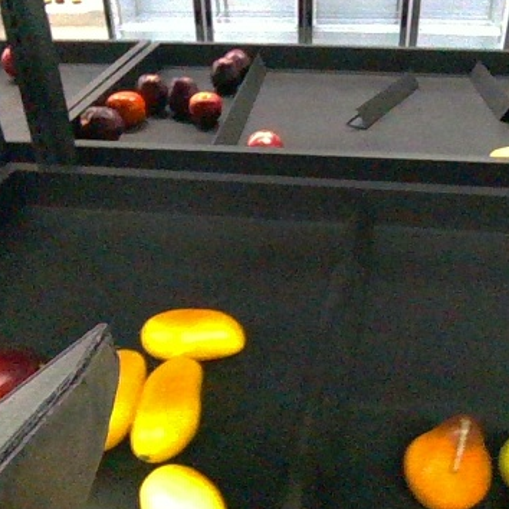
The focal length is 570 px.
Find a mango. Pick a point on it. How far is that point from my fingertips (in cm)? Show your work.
Where the fingertips would meet: at (338, 339), depth ~ 10.0 cm
Mango: at (202, 334), depth ~ 65.6 cm
Forward = object depth - fingertip depth = 65.6 - 10.0 = 55.6 cm
Right of the fingertips ~ -11.3 cm
Down from the fingertips ~ 11.9 cm
Straight-line distance = sqrt(forward**2 + right**2 + down**2) = sqrt(55.6**2 + (-11.3)**2 + 11.9**2) = 58.0 cm
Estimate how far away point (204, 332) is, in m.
0.66
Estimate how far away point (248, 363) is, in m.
0.67
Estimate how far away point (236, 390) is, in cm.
63.0
